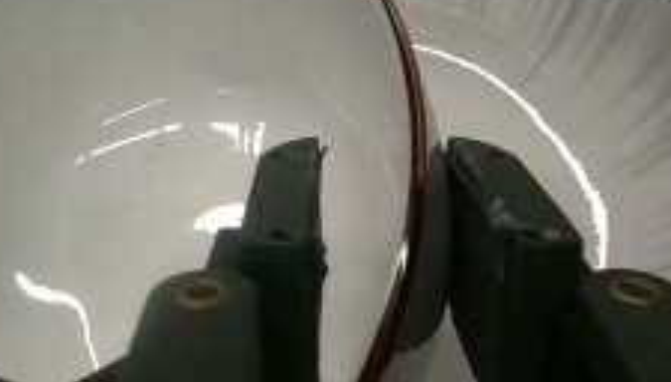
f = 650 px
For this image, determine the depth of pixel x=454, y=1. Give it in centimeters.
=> approximately 15.2 cm
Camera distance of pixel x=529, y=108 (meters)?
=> approximately 0.140 m
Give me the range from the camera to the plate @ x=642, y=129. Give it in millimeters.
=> approximately 122 mm
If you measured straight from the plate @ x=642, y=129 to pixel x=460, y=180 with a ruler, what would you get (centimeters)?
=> approximately 5.1 cm
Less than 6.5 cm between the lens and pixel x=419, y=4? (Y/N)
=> N
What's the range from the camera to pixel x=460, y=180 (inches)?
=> approximately 3.6 in
